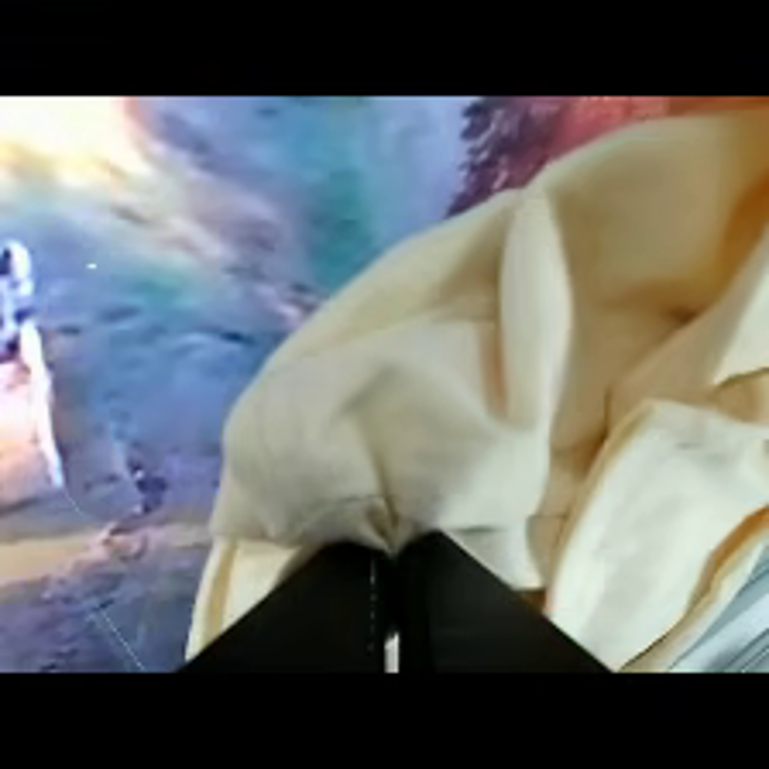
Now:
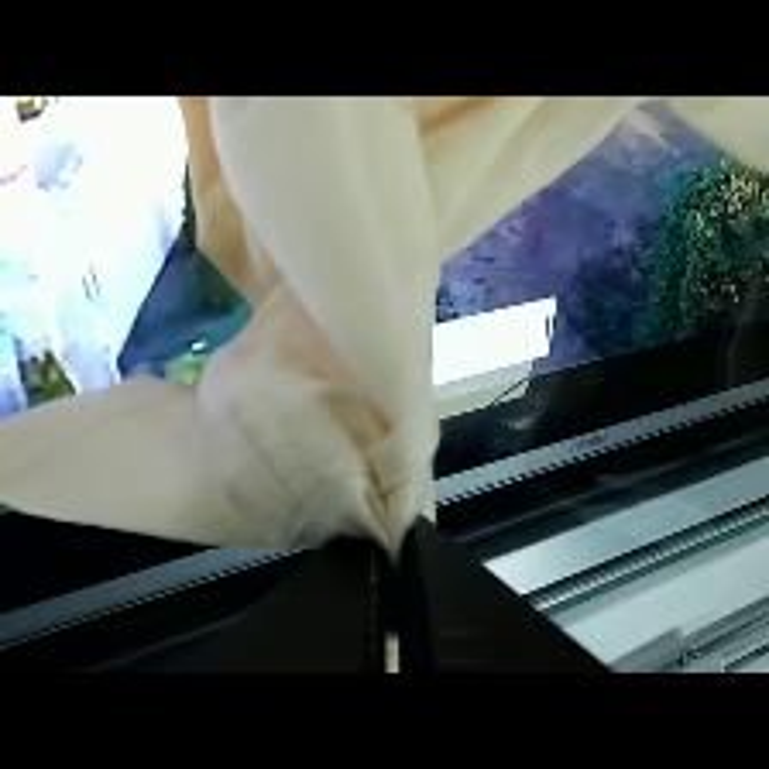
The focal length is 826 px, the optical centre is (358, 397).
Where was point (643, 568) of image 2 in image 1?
out of view
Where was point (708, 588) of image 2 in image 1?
out of view
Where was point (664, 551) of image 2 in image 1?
out of view
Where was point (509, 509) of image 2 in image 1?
out of view
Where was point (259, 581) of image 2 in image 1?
out of view
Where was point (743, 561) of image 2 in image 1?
out of view
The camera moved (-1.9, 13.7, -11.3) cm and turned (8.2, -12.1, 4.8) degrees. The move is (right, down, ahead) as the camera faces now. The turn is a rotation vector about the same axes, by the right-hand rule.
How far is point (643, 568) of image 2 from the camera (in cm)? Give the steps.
Match in image 1: out of view, so can't triangulate
Estimated depth ~ 39.2 cm
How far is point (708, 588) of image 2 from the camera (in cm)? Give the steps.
Match in image 1: out of view, so can't triangulate
Estimated depth ~ 41.3 cm
